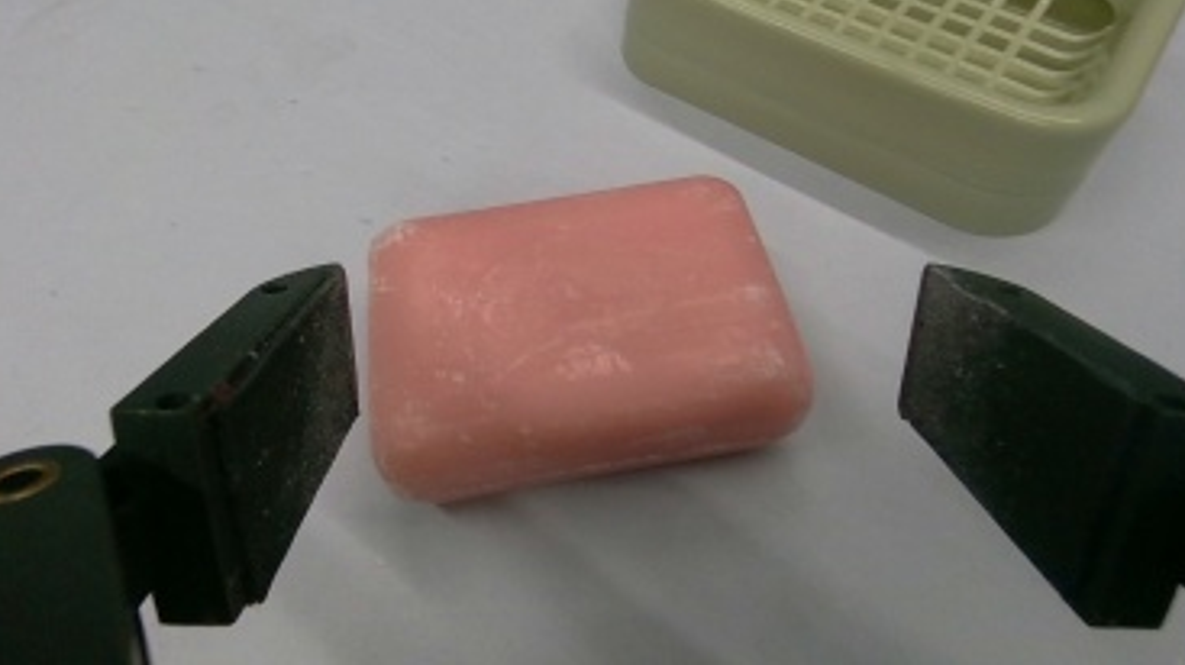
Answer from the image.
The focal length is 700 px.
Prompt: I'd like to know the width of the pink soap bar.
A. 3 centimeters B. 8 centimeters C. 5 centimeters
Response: C. 5 centimeters

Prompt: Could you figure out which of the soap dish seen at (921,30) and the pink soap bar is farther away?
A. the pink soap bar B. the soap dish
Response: B. the soap dish

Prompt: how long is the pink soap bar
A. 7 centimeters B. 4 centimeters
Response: A. 7 centimeters

